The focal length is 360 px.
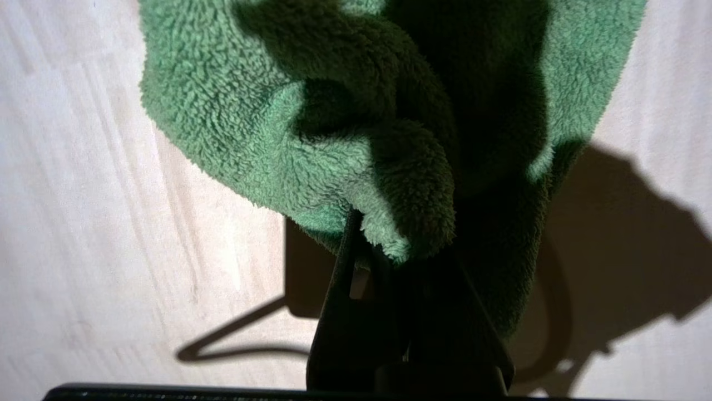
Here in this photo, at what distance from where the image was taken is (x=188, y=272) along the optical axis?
159 mm

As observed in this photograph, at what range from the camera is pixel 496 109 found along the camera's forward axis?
10.9 cm

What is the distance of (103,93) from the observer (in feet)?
0.445

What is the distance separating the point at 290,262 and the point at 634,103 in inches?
5.43

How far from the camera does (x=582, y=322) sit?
0.148m

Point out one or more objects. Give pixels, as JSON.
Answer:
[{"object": "cloth", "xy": [312, 116]}]

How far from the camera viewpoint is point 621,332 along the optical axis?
0.486 ft

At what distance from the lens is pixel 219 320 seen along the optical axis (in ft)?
0.547

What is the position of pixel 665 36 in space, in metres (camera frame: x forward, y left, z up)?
(0.112, -0.096, 0.053)

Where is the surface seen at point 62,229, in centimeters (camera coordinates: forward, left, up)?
(15.7, 13.1, -1.0)

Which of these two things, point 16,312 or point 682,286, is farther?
point 16,312

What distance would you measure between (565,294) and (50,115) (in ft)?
0.713

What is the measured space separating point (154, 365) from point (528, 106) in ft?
0.669

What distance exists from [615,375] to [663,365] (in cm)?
1.9

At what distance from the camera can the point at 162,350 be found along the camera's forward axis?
176 millimetres

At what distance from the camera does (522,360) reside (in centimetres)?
15.7

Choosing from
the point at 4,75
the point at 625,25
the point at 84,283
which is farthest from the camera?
the point at 84,283

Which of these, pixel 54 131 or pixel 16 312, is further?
pixel 16 312
